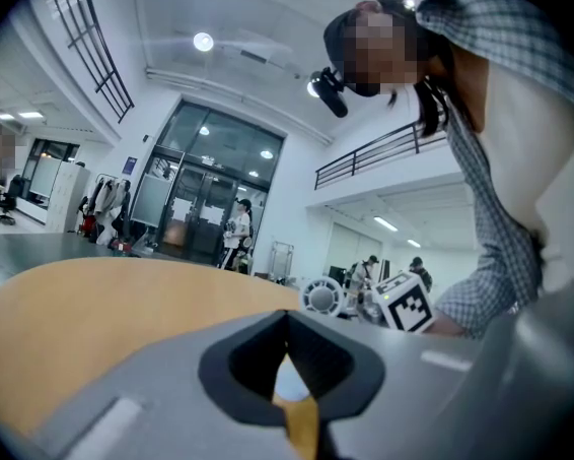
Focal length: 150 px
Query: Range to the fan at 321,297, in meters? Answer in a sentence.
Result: The distance from the camera to the fan at 321,297 comes out to 0.2 m.
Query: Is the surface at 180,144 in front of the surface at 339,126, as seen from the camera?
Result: yes
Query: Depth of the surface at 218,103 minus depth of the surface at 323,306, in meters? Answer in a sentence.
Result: Measured from the camera, the surface at 218,103 sits behind the surface at 323,306 by 2.4 m.
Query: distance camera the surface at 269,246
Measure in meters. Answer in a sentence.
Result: In this image, the depth of the surface at 269,246 is roughly 3.1 m.
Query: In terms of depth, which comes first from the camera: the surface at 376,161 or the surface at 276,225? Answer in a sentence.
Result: Between the surface at 376,161 and the surface at 276,225, the one more in the foreground is the surface at 376,161.
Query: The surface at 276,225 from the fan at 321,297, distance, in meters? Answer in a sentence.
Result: The Euclidean distance from the surface at 276,225 to the fan at 321,297 measures 3.0 m.
